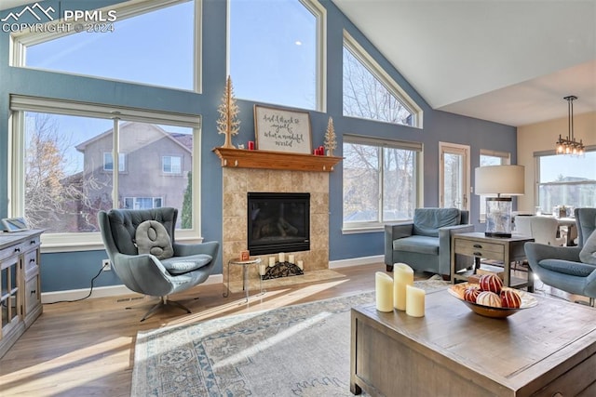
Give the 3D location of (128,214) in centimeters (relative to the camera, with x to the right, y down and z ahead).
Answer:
(-164, 15, 289)

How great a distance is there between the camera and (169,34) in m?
3.60

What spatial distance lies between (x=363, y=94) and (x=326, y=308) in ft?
11.5

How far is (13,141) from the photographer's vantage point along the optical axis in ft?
9.52

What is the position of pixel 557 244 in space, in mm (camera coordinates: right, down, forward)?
(3533, 622, 4078)

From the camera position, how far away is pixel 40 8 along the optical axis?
2975 mm

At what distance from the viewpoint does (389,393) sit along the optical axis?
52.8 inches

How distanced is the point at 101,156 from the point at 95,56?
108 cm

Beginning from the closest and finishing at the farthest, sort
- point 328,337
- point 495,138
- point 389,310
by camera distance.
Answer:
point 389,310 < point 328,337 < point 495,138

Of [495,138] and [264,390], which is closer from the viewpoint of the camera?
[264,390]

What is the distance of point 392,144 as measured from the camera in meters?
4.93

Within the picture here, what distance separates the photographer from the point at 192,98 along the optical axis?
11.7 feet

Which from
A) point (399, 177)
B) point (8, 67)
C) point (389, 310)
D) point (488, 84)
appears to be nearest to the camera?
point (389, 310)

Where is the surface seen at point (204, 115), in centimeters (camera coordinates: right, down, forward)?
(-113, -100, 362)

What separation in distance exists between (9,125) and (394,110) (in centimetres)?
503

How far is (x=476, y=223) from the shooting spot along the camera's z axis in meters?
5.84

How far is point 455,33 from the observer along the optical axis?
3963mm

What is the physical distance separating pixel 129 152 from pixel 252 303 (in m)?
2.16

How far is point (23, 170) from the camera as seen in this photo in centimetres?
294

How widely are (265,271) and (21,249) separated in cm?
240

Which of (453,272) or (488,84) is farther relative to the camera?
(488,84)

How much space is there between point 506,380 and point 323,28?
466cm

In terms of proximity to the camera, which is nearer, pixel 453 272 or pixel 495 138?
pixel 453 272
